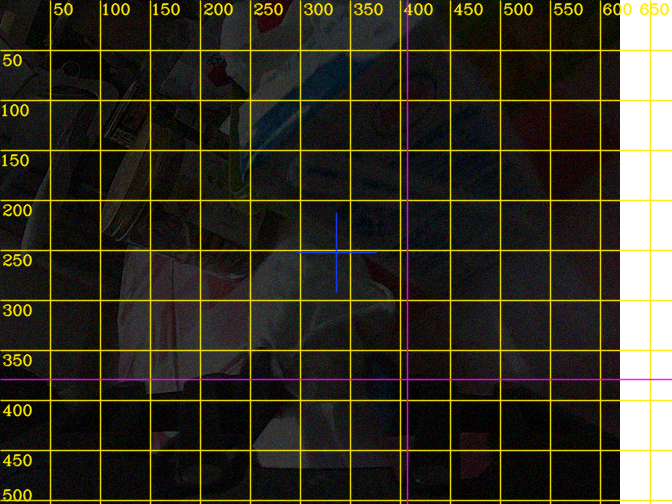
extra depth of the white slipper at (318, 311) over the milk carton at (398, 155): 3.9 centimetres
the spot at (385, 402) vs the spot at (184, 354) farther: the spot at (184, 354)
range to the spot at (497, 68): 14.4 centimetres
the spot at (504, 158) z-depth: 10.6 centimetres
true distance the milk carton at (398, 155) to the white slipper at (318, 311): 6.4 centimetres
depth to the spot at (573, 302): 11.8 centimetres
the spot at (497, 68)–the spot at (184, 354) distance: 30.3 centimetres
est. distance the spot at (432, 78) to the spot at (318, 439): 16.9 centimetres
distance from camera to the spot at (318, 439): 18.1 centimetres
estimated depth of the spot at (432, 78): 8.4 centimetres
